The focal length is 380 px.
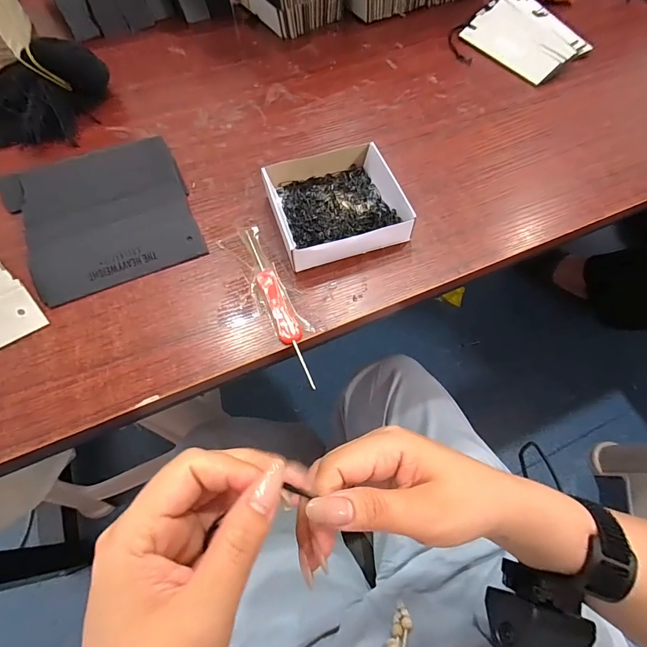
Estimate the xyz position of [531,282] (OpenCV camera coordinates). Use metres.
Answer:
(0.614, -0.121, 1.091)

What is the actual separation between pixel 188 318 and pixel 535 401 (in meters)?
1.03

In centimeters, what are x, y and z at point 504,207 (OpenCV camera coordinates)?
(16.4, -10.6, 33.3)

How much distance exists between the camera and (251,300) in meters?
0.30

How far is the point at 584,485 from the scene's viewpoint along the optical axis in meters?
0.88

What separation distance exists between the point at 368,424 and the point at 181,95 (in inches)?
17.60

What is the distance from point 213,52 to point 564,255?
3.416 ft

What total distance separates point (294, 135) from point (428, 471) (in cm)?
34.5

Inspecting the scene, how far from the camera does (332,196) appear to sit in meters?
0.34

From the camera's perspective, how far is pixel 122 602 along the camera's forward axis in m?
0.13

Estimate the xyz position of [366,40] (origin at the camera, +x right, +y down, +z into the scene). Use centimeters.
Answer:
(5.6, -36.2, 47.0)

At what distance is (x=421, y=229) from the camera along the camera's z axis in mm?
320

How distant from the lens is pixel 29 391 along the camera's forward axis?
0.886ft

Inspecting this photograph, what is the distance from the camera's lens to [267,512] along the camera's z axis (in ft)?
0.50

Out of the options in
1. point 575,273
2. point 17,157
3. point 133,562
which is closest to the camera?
point 133,562

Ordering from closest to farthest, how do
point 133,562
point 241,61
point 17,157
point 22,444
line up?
1. point 133,562
2. point 22,444
3. point 17,157
4. point 241,61

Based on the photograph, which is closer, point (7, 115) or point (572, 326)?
point (7, 115)

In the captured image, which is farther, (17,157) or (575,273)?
(575,273)

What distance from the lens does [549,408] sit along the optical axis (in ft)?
3.31

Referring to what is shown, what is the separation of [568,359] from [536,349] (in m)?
0.08

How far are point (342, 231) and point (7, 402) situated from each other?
0.27 metres

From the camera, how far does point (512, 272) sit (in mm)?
1122

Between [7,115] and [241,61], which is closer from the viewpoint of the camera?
[7,115]
